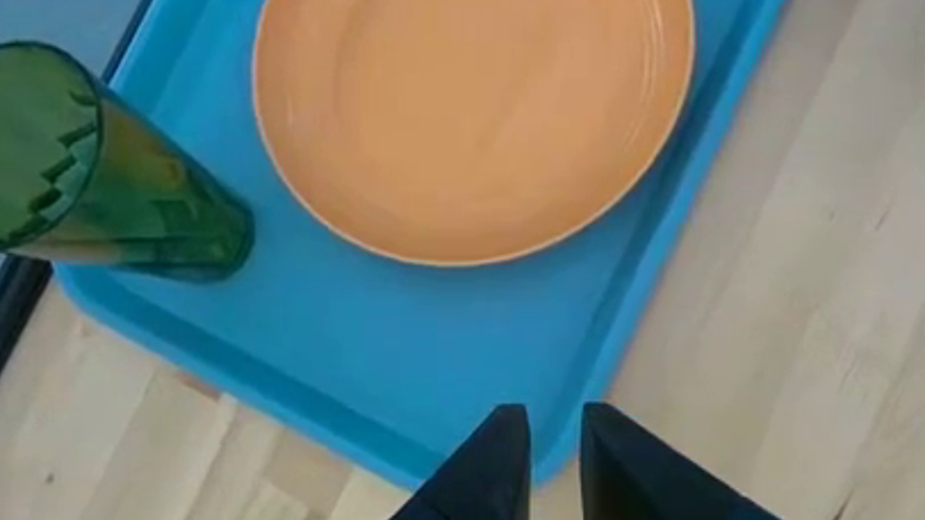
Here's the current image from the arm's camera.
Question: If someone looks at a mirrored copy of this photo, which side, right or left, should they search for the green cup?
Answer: right

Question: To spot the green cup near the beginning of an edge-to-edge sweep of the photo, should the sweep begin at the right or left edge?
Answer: left

